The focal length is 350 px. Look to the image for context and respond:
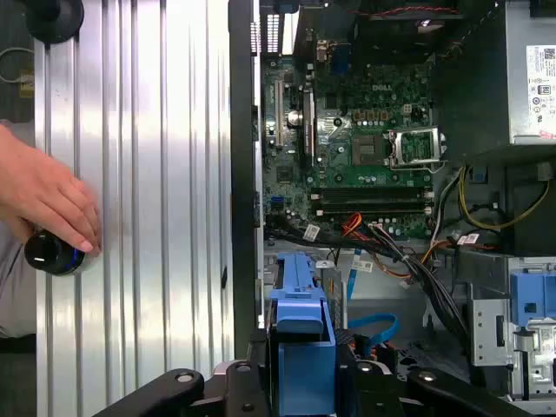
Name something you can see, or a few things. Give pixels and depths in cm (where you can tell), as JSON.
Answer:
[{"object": "black knob", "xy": [52, 254], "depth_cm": 41.4}, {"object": "blue flat cable", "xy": [392, 327]}]

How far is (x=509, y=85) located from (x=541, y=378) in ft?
0.90

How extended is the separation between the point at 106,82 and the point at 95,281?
272mm

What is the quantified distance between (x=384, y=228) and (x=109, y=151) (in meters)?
0.38

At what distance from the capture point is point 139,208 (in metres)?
0.47

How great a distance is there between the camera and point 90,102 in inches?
18.48

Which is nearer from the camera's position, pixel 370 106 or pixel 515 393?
pixel 515 393

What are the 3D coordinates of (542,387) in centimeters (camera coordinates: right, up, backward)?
(24.4, -16.1, -31.3)

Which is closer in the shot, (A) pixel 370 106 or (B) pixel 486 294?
(B) pixel 486 294

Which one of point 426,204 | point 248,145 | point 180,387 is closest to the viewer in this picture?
point 180,387

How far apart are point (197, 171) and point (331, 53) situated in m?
0.23

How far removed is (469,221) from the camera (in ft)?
1.41

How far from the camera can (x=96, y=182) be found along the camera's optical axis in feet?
1.54

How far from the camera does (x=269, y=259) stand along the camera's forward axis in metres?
0.46

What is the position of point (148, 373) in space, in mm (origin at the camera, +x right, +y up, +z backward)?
(-174, -219, -466)

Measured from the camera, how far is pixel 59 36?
18.23 inches

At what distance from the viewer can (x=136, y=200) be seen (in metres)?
0.47

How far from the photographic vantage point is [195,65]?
47.4 centimetres
